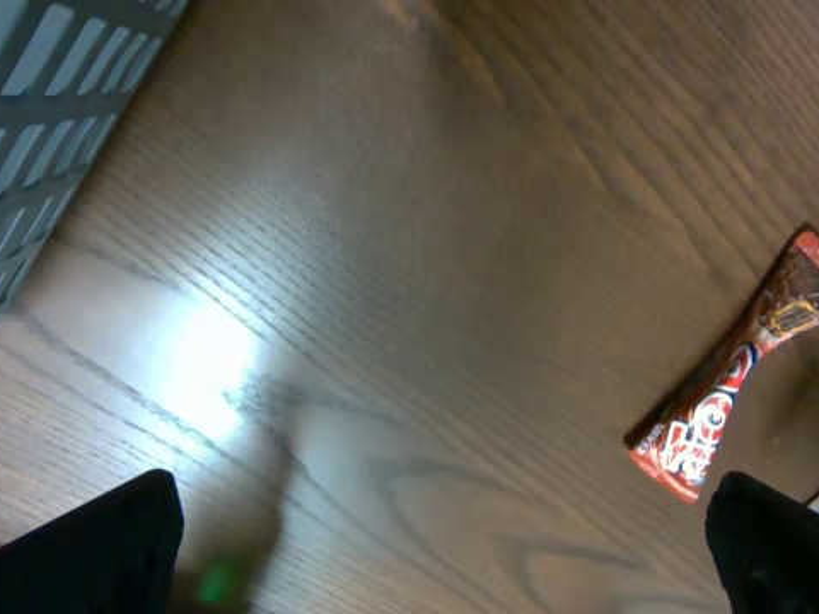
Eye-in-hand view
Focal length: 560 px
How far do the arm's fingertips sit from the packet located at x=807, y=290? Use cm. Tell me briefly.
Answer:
Approximately 32.3 centimeters.
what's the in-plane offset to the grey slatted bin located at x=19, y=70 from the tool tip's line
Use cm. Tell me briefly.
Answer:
That's 11.5 centimeters left and 6.5 centimeters up.
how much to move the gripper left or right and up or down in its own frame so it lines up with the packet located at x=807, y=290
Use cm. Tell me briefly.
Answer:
Move 21.9 centimeters right and 6.3 centimeters down.
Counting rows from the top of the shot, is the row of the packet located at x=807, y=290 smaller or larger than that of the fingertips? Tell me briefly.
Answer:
The row number is smaller for the packet located at x=807, y=290.
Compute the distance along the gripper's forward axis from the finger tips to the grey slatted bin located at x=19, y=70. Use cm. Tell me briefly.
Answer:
The grey slatted bin located at x=19, y=70: 9.2 centimeters.
